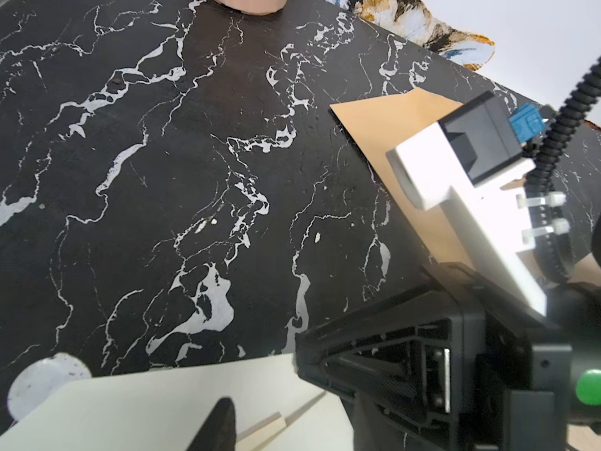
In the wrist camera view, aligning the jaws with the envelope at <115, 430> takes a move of 8.2 centimetres to the left and 5.3 centimetres down.
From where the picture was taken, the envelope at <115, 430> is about 14.6 centimetres away.
